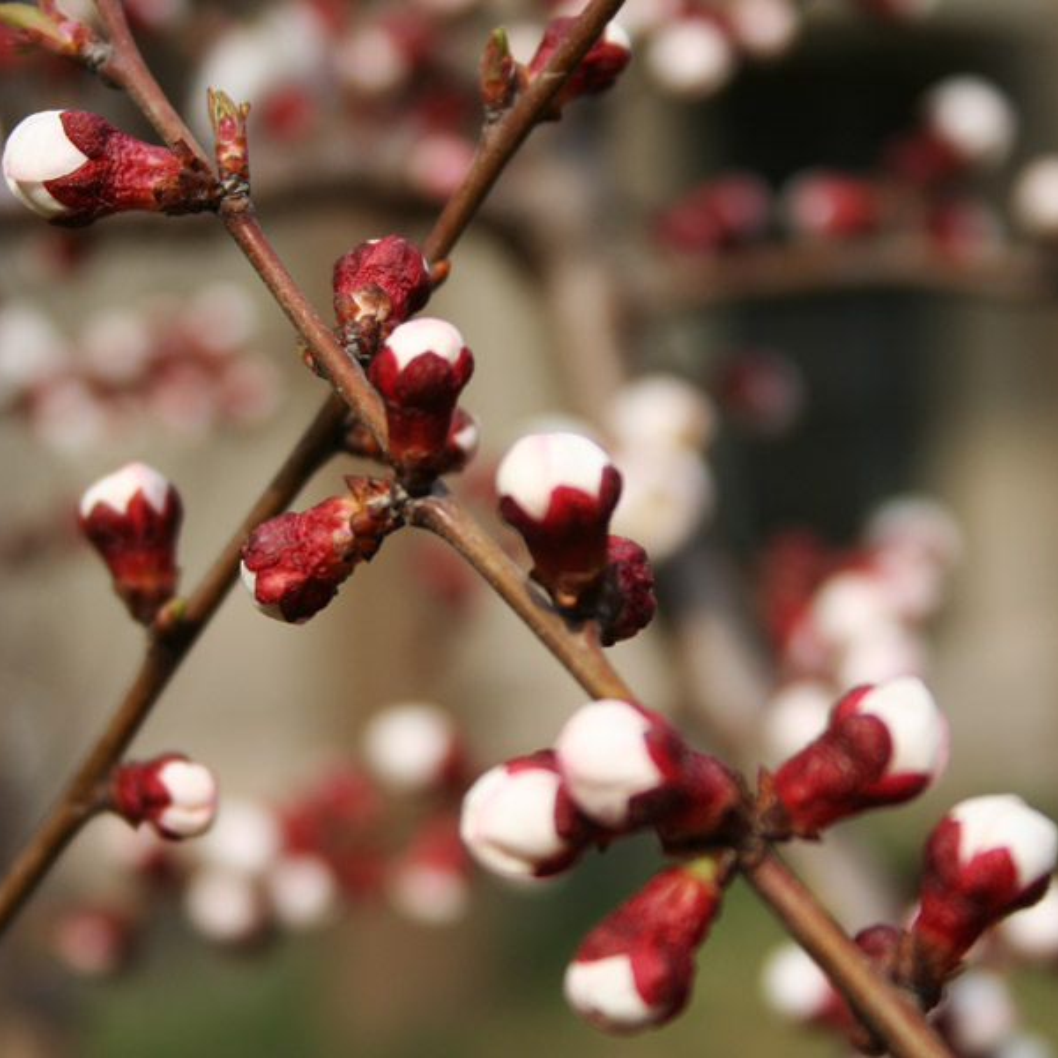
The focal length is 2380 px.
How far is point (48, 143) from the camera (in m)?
0.156
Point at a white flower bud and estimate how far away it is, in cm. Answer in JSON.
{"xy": [609, 759], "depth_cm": 13.7}
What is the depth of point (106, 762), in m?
0.172
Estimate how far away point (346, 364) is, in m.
0.148
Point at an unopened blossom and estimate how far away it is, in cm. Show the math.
Pixel: (976, 880)
Endpoints: (910, 983), (1027, 804)
Span in the image = sqrt((1027 - 910)^2 + (983 - 804)^2) = 214 px
Physical span ≈ 1.3 cm
Distance from the camera = focal length * physical span / span in the image = 2380 * 1.3 / 214 = 14.5 cm
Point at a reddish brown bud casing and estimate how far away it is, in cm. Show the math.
Pixel: (97, 170)
Endpoints: (2, 156), (212, 191)
Span in the image = sqrt((212 - 2)^2 + (191 - 156)^2) = 213 px
Physical span ≈ 1.4 cm
Distance from the camera = focal length * physical span / span in the image = 2380 * 1.4 / 213 = 15.6 cm
